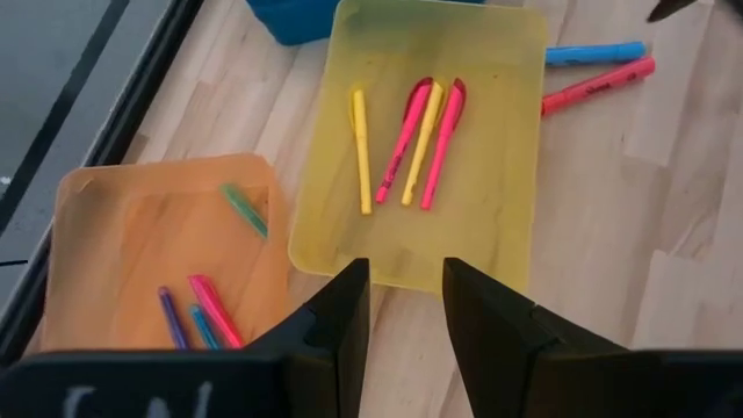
Needed: the hand-frame displacement taking the fingertips to the yellow marker seen at <437, 91>. (Unit: meters) Reply in plain English.
Answer: Roughly 0.051 m to the right, 0.042 m up and 0.297 m forward.
Say whether the green marker seen at <238, 202> is less than 0.5 m from the pincer tips. Reply YES or NO.
Answer: YES
If the end effector travels 0.78 m straight along where it's pointed, does it stop short of the yellow bin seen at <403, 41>? Reply YES or NO.
Answer: NO
